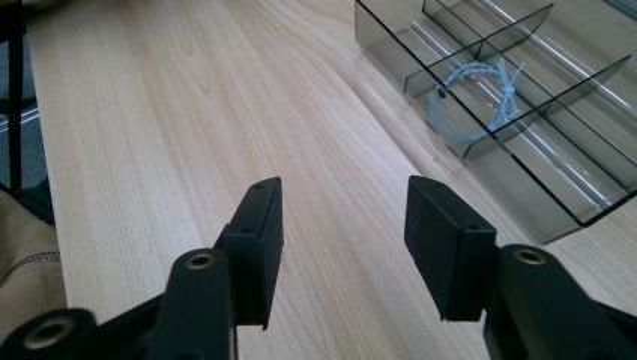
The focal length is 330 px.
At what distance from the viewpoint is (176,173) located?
219 millimetres

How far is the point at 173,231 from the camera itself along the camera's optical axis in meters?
0.201

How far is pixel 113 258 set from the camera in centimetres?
19.7

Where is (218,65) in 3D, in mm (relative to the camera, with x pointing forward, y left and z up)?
(260, 79, 91)

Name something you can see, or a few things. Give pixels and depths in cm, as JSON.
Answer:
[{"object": "knot", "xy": [472, 96], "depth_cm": 22.4}]

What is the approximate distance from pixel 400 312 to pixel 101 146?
23.0 cm

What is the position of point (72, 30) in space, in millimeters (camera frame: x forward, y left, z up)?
(294, 223, 136)

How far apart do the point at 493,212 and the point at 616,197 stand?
0.231 feet

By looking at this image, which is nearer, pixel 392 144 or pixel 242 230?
pixel 242 230

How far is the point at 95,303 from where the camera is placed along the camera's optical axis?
186mm

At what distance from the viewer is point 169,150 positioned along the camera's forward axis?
0.228m

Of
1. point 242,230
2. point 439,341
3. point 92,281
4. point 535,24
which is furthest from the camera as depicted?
point 535,24

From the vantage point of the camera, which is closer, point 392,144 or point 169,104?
point 392,144

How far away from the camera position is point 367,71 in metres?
0.243

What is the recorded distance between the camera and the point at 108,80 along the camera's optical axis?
0.263 metres

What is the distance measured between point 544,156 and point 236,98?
21.0 centimetres

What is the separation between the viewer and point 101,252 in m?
0.199

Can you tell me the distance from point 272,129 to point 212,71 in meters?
0.079
